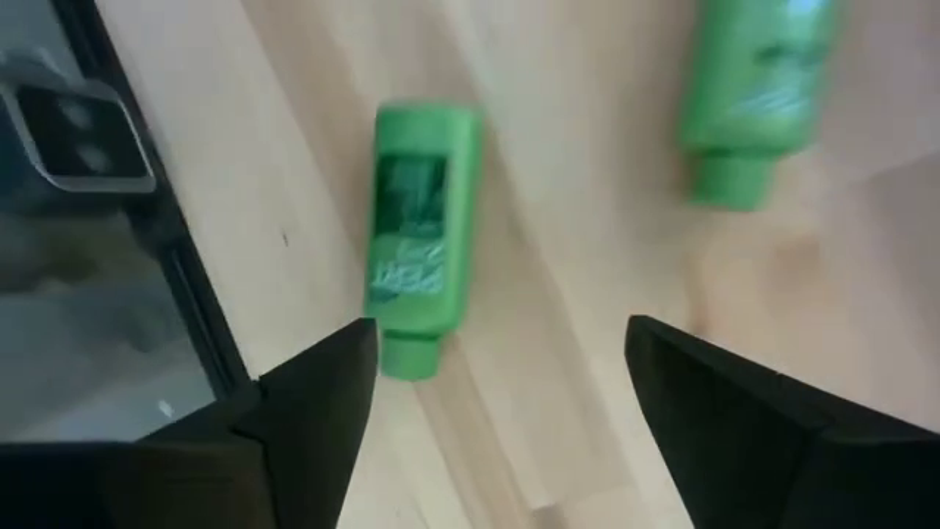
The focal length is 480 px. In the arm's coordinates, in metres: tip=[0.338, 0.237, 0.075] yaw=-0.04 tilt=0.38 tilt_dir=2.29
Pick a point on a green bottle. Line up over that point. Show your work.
Green bottle: at (429, 132)
Spot straight below the gripper: (548, 293)
Offset right in the picture: about -0.039 m
Offset up in the picture: about 0.057 m
Picture right, in the arm's axes = (cos(yaw), sin(yaw)) = (cos(-0.04), sin(-0.04)) = (0.999, -0.040)
Picture up, in the arm's axes = (-sin(yaw), cos(yaw)) = (0.040, 0.999)
Move = offset right * picture right + offset up * picture up = -0.039 * (0.999, -0.040) + 0.057 * (0.040, 0.999) = (-0.037, 0.059) m
New position = tip + move = (0.338, 0.237) + (-0.037, 0.059) = (0.301, 0.296) m
Length of the move = sqrt((-0.037)^2 + 0.059^2) = 0.070 m
Lined up before the move (within 0.02 m)? 0.070 >= 0.02, so no
